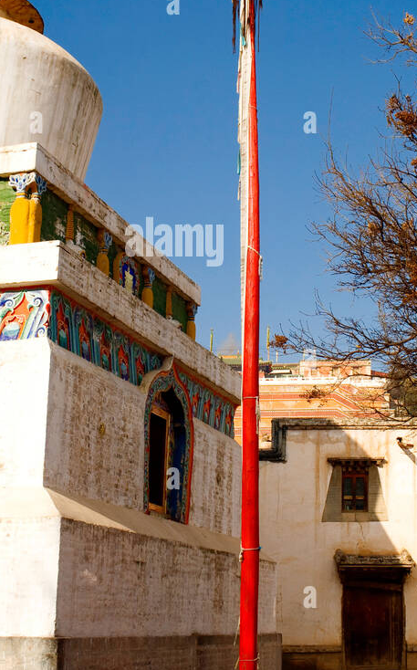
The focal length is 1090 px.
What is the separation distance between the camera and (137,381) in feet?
49.9

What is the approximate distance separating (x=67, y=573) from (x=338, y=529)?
43.8 feet

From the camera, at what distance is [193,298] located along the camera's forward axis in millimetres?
19133

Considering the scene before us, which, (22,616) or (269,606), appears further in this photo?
(269,606)

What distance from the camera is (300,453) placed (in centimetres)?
2450

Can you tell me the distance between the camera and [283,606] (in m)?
23.9

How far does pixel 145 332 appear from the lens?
15174mm

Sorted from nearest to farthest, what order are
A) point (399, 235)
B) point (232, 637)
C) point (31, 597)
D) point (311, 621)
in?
point (399, 235) < point (31, 597) < point (232, 637) < point (311, 621)

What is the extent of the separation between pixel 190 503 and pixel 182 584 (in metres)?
2.15

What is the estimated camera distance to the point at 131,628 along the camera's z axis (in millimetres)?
13223

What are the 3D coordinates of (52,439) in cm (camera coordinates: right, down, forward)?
(-176, 117, 1233)

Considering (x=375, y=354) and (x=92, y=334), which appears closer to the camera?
(x=375, y=354)

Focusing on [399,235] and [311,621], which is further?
[311,621]

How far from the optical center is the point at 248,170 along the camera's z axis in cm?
1263

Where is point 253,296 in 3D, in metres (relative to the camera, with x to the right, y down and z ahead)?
(0.50, -0.44, 12.25)

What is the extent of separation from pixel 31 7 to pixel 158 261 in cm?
472

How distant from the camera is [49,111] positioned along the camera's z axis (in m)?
16.2

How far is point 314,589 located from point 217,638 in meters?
8.09

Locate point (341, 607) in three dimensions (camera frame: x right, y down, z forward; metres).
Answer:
(2.82, 5.77, 23.59)

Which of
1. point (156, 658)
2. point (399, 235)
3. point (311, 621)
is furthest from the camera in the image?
point (311, 621)

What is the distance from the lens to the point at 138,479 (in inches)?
589

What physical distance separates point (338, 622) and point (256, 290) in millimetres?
13199

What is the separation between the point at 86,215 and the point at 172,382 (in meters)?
2.93
